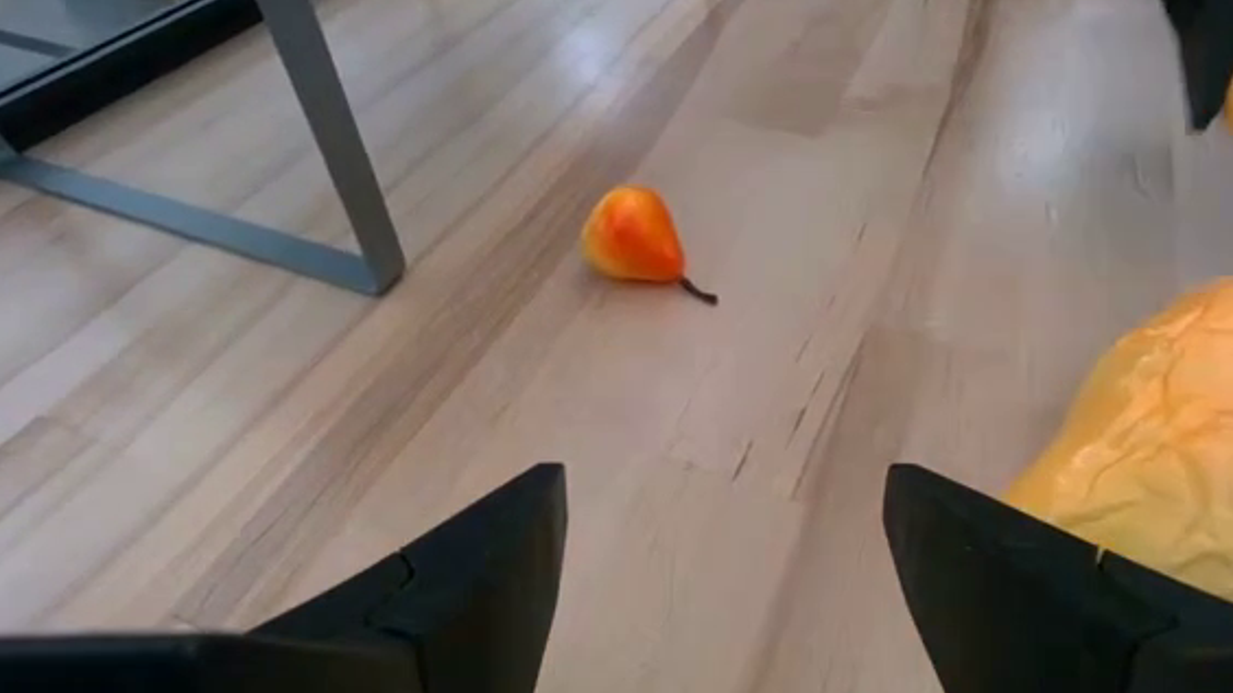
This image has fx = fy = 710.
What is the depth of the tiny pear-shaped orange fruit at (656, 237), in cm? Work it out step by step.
Actual size ≈ 2.5 cm
Edge pixels: (645, 279), (666, 206)
Size in pixels = sqrt((666 - 645)^2 + (279 - 206)^2) = 76 px
Depth = focal length * actual size / size in pixels = 710 * 2.5 / 76 = 23.4 cm
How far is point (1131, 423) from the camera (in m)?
0.15
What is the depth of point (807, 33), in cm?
37.5
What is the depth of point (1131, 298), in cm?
23.7
